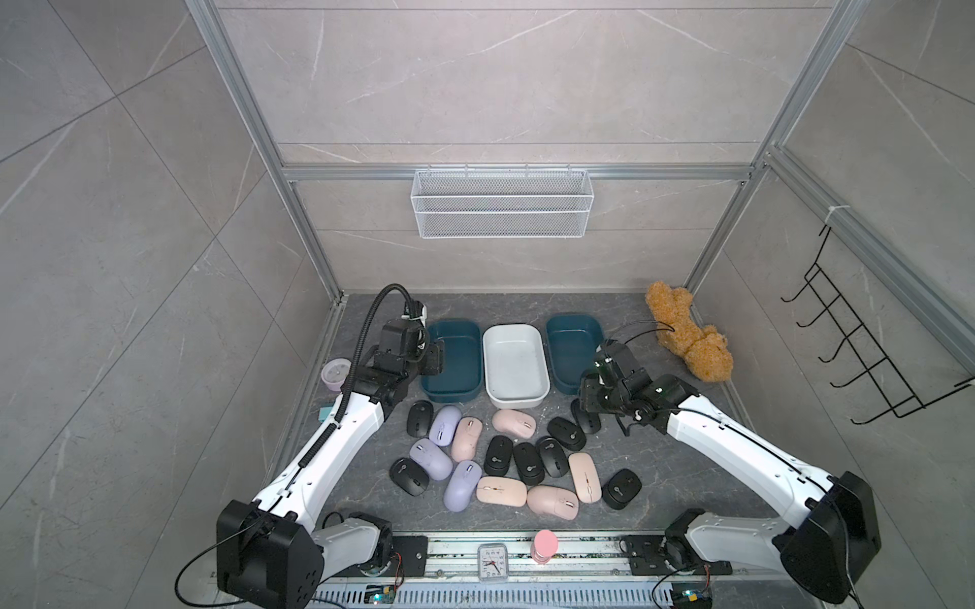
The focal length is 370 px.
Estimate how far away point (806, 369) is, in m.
0.83
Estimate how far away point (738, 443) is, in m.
0.49
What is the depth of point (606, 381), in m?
0.65
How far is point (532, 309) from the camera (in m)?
1.19
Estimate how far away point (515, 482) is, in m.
0.84
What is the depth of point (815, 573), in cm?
41.9
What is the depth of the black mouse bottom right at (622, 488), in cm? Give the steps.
Physical span ≈ 8.9 cm
Endpoints: (622, 468), (622, 509)
Span in pixels = 509 - 468 = 41 px
Depth = focal length × physical span / span in pixels = 370 × 8.9 / 41 = 80.3 cm
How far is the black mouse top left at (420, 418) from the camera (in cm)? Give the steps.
Physical span ≈ 9.3 cm
Endpoints: (420, 399), (420, 437)
Span in pixels = 437 - 399 = 38 px
Depth = focal length × physical span / span in pixels = 370 × 9.3 / 38 = 90.6 cm
